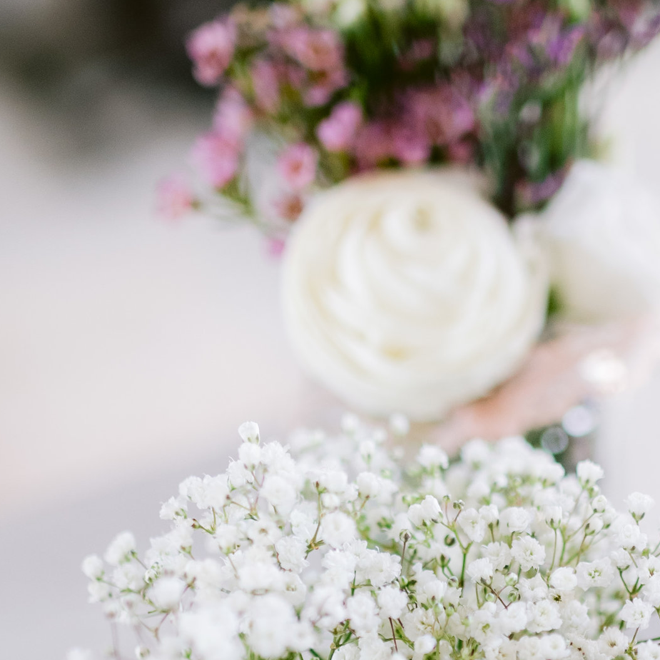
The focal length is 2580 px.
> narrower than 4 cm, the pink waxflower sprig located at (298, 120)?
no
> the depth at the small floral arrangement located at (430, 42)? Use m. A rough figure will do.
The camera is 0.53 m from the small floral arrangement located at (430, 42).
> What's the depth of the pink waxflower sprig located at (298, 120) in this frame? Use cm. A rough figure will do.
Around 53 cm.
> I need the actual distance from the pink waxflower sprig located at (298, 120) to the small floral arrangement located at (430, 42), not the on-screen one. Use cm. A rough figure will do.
I'd say 3 cm.
